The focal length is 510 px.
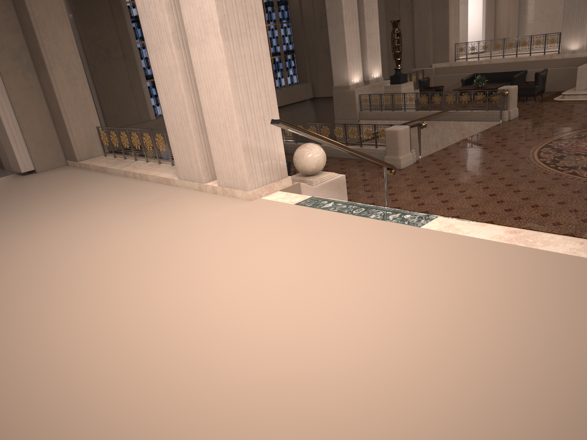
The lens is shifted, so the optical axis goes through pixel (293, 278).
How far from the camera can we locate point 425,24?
61.6ft

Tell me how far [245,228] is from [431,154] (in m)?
7.03

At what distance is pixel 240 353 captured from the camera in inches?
133

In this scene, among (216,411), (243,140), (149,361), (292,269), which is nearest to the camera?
(216,411)

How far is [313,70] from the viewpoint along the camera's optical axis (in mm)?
23665

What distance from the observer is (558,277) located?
3681 mm

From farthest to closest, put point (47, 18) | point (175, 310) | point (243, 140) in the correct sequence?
point (47, 18) > point (243, 140) > point (175, 310)

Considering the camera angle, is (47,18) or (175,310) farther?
(47,18)

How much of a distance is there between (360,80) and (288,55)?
326 inches

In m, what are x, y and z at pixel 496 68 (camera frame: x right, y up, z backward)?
(7.00, 7.24, -17.44)

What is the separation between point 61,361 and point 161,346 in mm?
728

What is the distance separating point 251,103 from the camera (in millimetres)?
6238

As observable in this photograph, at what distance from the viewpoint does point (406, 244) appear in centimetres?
460

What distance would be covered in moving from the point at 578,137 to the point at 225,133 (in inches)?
328

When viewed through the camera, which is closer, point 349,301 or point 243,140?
point 349,301

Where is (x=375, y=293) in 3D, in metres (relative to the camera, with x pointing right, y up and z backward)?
(0.63, -0.12, -3.86)

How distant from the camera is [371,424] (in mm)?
2605

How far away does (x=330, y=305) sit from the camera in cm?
380

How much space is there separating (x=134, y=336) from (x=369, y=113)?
46.9ft

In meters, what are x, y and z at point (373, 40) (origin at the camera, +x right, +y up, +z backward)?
(2.66, 7.87, -16.77)

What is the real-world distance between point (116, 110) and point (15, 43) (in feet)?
27.7

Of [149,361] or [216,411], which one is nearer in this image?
[216,411]

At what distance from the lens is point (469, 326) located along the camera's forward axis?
328cm
